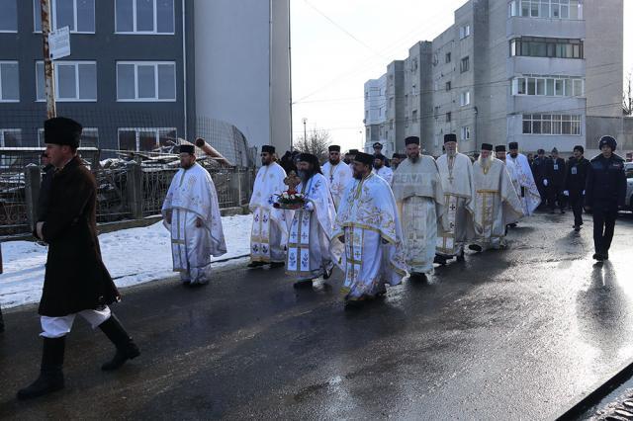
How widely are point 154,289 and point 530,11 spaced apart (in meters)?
47.2

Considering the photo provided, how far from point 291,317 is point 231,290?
1.93 metres

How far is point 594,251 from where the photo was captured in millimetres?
10883

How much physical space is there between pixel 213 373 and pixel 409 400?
66.1 inches

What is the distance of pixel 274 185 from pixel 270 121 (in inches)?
736

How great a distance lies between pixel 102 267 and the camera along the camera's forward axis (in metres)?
4.97

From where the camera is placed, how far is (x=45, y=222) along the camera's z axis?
466cm

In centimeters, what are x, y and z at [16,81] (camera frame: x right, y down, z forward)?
(-1381, -594, 2794)

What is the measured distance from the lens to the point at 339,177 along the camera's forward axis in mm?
12930

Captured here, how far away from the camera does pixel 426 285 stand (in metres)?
8.61

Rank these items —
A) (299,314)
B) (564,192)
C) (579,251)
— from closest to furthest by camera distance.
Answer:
(299,314), (579,251), (564,192)

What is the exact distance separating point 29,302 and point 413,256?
5385 mm

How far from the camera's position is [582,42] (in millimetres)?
49062

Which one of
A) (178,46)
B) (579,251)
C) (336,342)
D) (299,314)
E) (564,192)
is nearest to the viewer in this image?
(336,342)

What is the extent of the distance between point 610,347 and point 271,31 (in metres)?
25.7

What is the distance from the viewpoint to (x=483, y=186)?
12.3 m

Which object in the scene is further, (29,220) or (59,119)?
(29,220)

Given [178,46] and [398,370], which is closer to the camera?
[398,370]

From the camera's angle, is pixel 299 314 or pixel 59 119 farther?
pixel 299 314

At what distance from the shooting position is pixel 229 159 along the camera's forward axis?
2266 cm

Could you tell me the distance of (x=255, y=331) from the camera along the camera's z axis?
6.35 meters

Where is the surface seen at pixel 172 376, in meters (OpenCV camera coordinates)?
(-1.19, 1.37, 5.02)

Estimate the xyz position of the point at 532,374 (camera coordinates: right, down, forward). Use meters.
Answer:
(1.74, 1.31, 4.88)
